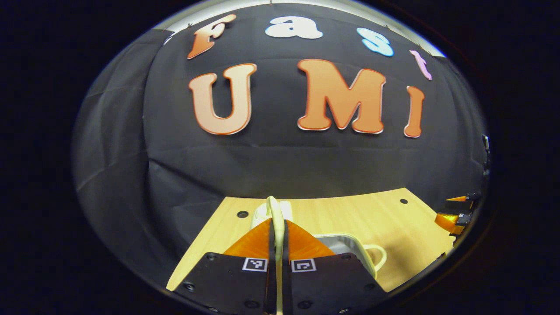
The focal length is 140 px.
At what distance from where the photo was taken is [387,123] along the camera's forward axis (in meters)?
0.457

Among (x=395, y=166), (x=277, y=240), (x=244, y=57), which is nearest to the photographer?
(x=277, y=240)

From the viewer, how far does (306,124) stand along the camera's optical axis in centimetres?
49.9

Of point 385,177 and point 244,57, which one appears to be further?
point 385,177

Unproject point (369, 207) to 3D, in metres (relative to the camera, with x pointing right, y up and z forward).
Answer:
(0.443, -0.272, 0.538)

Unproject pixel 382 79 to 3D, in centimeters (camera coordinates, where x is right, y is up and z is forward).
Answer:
(42.8, 37.5, 36.3)

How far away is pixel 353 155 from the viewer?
54.1 centimetres

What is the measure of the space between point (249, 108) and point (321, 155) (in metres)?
0.357

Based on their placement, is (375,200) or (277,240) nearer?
(277,240)

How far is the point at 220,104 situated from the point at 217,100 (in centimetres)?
2.4

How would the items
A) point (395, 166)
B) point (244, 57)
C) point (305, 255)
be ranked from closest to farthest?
1. point (305, 255)
2. point (244, 57)
3. point (395, 166)

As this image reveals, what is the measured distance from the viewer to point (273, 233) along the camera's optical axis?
10.6 cm

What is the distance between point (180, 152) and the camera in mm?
549

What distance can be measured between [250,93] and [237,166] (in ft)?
1.206

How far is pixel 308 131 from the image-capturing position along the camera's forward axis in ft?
1.678

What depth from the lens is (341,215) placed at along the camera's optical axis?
0.527 meters

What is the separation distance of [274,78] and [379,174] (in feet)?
2.302

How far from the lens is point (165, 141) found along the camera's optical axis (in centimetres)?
53.7

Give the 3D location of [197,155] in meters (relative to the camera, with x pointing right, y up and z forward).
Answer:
(-0.396, 0.018, 0.581)

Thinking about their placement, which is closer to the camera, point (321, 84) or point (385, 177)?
point (321, 84)

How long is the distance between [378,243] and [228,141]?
0.777 m

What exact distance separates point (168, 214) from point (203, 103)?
70.1 cm

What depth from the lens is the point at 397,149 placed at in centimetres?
51.0
